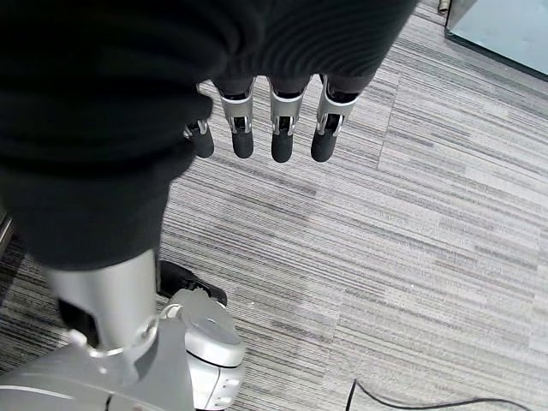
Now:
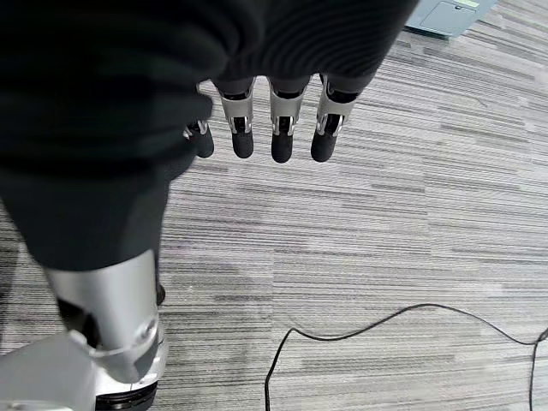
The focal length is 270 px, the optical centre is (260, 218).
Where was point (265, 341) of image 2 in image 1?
[314, 386]
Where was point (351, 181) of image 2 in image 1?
[451, 236]
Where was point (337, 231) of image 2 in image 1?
[423, 289]
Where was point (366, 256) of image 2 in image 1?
[449, 327]
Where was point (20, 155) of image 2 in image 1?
on the gripper
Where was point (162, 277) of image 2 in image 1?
[227, 285]
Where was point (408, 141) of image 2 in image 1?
[529, 206]
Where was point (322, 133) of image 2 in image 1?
on the gripper
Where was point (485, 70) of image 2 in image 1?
out of view
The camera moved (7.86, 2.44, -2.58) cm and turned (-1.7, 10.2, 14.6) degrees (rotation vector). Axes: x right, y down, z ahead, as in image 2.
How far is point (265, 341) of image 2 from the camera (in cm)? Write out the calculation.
In image 1: (314, 386)
Lens distortion: small
With the camera's turn undone = (314, 386) rotated by (1.7, -10.2, -14.6) degrees = (303, 358)
Shift in x = 303 - 265 = 38 px
Pixels from centre = 303 - 260 = 43 px
Depth = (focal length * move right - pixels from centre * move ahead) / shift = (270 * 7.86 - 43 * (-2.58)) / 38 = (2122.2 - (-110.94)) / 38 = 2233.14 / 38 = 58.8 cm
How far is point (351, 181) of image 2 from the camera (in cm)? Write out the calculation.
In image 1: (451, 236)
Lens distortion: small
With the camera's turn undone = (451, 236) rotated by (1.7, -10.2, -14.6) degrees = (384, 188)
Shift in x = 384 - 351 = 33 px
Pixels from centre = 384 - 260 = 124 px
Depth = (focal length * move right - pixels from centre * move ahead) / shift = (270 * 7.86 - 124 * (-2.58)) / 33 = (2122.2 - (-319.92)) / 33 = 2442.12 / 33 = 74.0 cm
